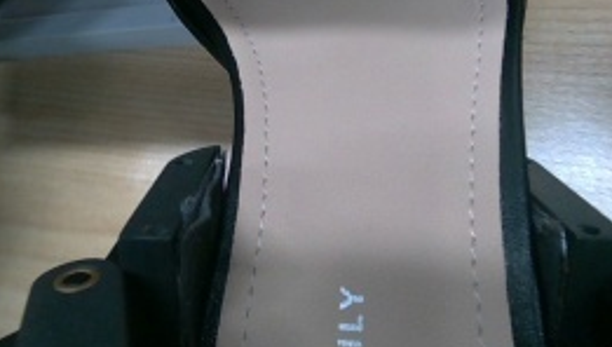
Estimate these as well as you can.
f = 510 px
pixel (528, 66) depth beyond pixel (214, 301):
6 cm
